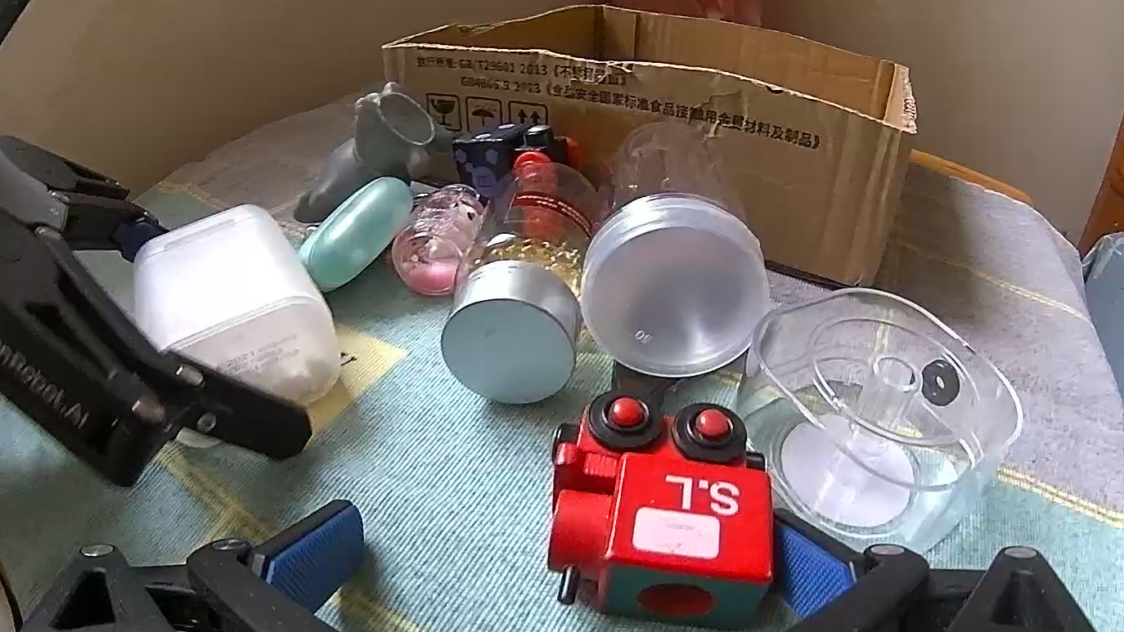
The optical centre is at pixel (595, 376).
Question: I need the 3D location of the red toy train in the camera's coordinate frame (x right, y forward, z up). What is it in cm?
Answer: (2.0, 12.5, -3.3)

Question: Can you work out the 3D position of the frosted lid relative to the camera? Please use x right, y forward, z up and give the numbers in cm.
Answer: (3.0, 16.6, 2.2)

Question: Camera-frame coordinates of the small pink bottle (x right, y forward, z up), in cm?
Answer: (-4.9, 22.6, 5.0)

